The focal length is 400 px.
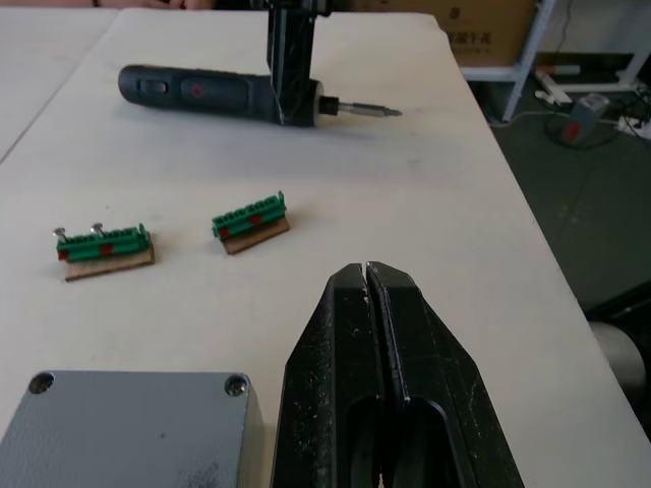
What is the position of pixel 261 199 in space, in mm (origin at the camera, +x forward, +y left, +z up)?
(275, 45, 29)

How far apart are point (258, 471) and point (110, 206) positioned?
0.630 ft

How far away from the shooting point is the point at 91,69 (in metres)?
0.387

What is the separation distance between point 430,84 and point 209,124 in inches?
8.53

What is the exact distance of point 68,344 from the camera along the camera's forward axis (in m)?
0.201

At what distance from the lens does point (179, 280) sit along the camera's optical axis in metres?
0.231

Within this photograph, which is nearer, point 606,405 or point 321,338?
point 321,338

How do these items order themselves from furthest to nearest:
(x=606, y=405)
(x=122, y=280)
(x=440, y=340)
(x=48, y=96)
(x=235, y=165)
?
(x=48, y=96)
(x=235, y=165)
(x=122, y=280)
(x=606, y=405)
(x=440, y=340)

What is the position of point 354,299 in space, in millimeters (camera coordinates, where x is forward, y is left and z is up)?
(75, -5, -11)

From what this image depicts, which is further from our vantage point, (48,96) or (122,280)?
(48,96)

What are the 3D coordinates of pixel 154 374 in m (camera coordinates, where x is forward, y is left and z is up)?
(0.141, 0.061, -0.047)

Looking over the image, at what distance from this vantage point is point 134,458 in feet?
0.405

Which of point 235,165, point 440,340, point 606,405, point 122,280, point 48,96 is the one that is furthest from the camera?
point 48,96

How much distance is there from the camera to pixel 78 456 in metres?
0.123

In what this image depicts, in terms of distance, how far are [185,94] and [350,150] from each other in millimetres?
136

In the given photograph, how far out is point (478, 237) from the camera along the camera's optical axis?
0.264 meters

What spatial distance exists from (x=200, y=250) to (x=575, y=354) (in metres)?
0.220

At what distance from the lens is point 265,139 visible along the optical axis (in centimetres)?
31.6

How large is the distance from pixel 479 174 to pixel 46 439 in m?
0.298

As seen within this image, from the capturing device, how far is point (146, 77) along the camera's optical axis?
31.4 cm

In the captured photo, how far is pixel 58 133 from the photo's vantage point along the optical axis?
0.316 metres

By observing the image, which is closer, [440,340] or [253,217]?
[440,340]

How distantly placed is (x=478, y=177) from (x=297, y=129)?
0.148m
